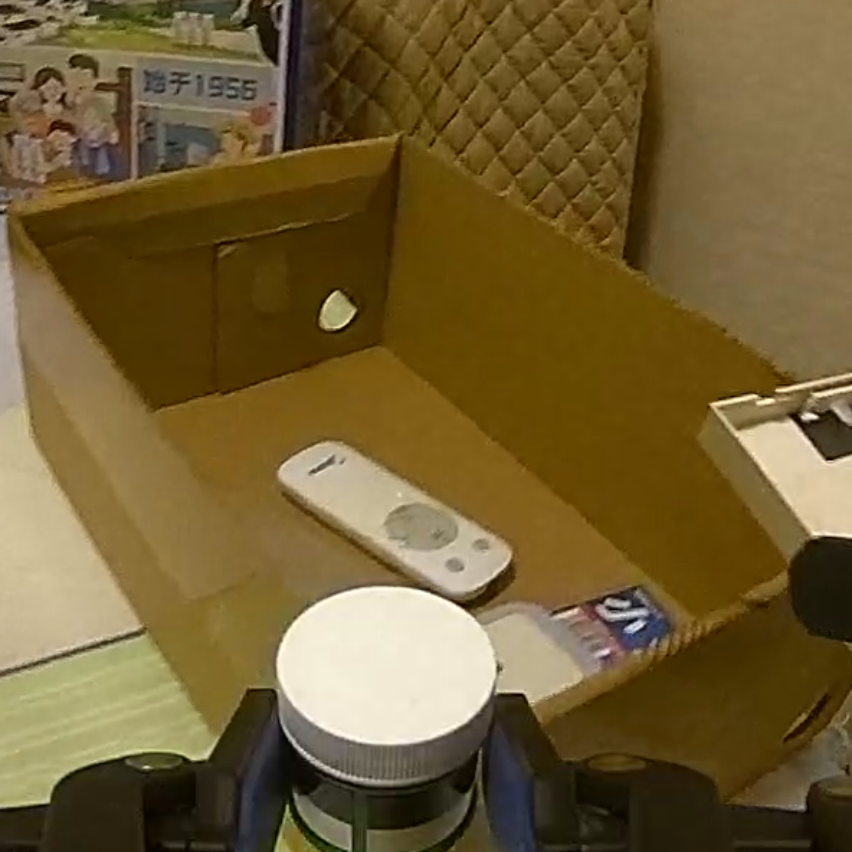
i wonder if the white lid located at (383, 671) is wider than 1 centimeter
Yes or no? Answer: Yes.
How far away does the white remote sit from the point where this was shot? Use cm. Answer: 46.9 centimeters.
